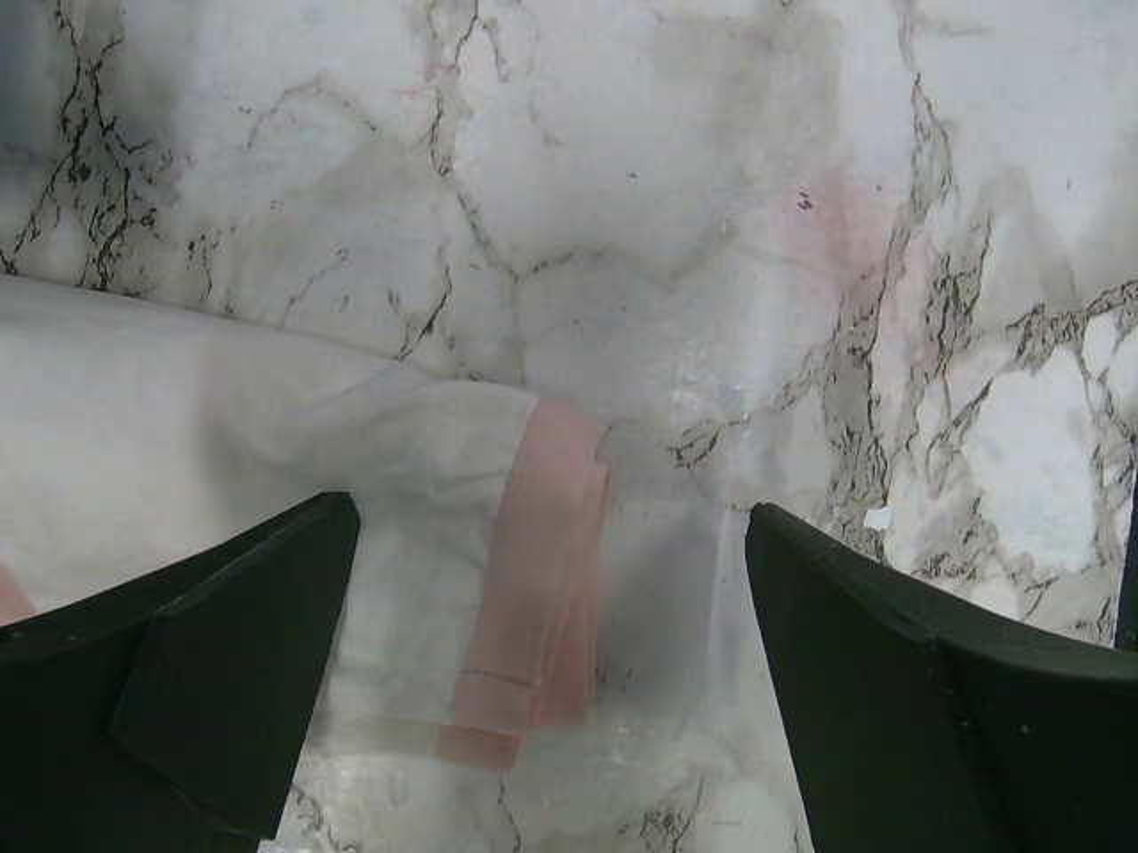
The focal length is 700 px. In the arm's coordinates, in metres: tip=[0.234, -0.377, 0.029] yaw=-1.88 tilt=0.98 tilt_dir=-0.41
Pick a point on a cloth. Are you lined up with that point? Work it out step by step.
Cloth: pixel (164, 430)
Where the gripper would land, going straight down: (543, 522)
Offset right in the picture: about -0.075 m
Offset up in the picture: about 0.019 m
Picture right, in the arm's axes = (cos(yaw), sin(yaw)) = (cos(-1.88), sin(-1.88)) = (-0.304, -0.953)
Picture up, in the arm's axes = (-sin(yaw), cos(yaw)) = (0.953, -0.304)
Move = offset right * picture right + offset up * picture up = -0.075 * (-0.304, -0.953) + 0.019 * (0.953, -0.304) = (0.041, 0.066) m
New position = tip + move = (0.234, -0.377) + (0.041, 0.066) = (0.275, -0.311) m
Length of the move = sqrt(0.041^2 + 0.066^2) = 0.078 m
Lined up (within 0.02 m)? 0.078 >= 0.02, so no
